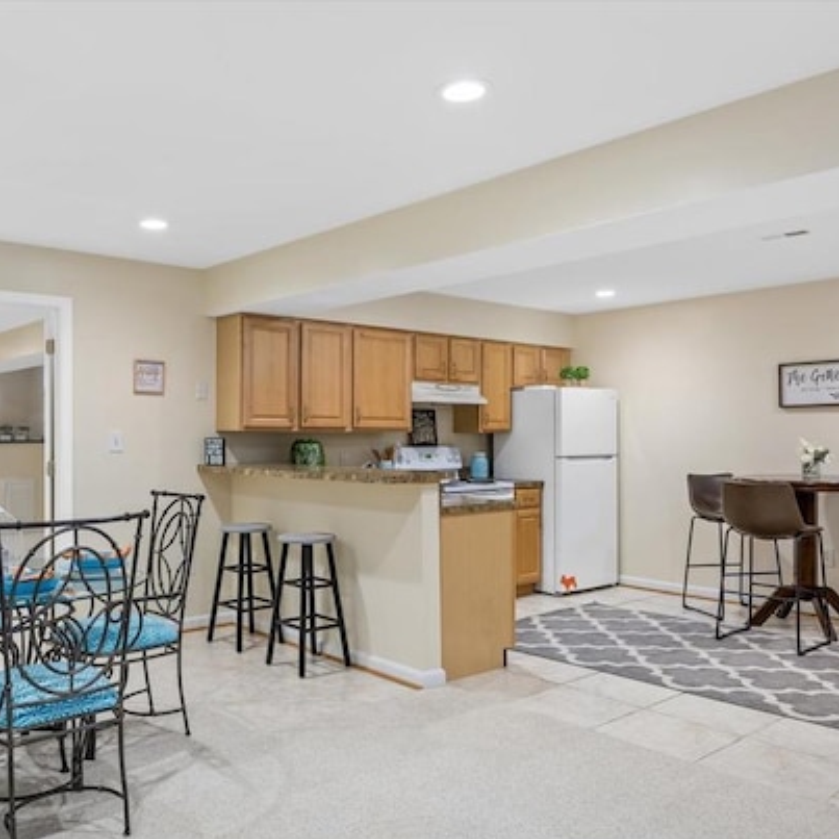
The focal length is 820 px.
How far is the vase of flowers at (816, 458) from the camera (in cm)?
524.6
